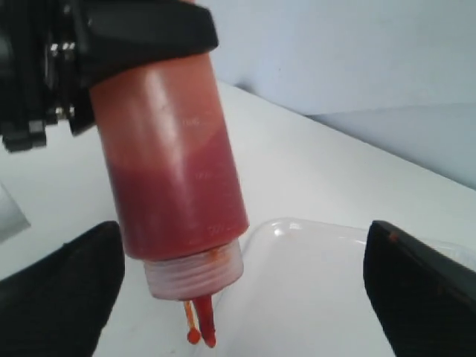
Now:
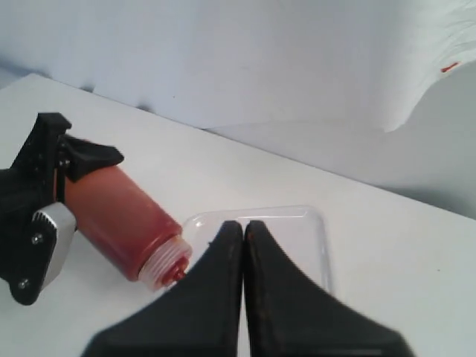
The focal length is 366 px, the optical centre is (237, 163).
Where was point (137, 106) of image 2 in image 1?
[236, 84]
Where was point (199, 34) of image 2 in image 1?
out of view
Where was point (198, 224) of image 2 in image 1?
[276, 232]
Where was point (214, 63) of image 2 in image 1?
[339, 17]
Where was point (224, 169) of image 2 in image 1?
[328, 168]
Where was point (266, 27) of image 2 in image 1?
out of view
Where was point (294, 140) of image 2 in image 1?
[445, 139]
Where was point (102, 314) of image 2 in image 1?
[125, 323]
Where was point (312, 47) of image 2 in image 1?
out of view
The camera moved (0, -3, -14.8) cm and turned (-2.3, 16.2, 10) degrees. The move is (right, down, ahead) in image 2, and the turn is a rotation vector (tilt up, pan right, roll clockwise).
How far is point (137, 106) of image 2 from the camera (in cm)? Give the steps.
Same point in image 1: (236, 84)
Lens distortion: small
Without the rotation = (236, 84) rotated by (2.3, -16.2, -10) degrees = (113, 75)
Parallax in y = 75 - 106 = -31 px
Pixels from centre = 75 - 163 = -88 px
Depth = (focal length * move down - pixels from centre * move ahead) / parallax = (366 * (-3) - (-88) * (-14.8)) / (-31) = (-1098 - 1302.4) / (-31) = -2400.4 / (-31) = 77.4 cm
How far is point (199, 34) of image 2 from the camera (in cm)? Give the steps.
Same point in image 1: out of view, so can't triangulate
Depth ≈ 52.2 cm
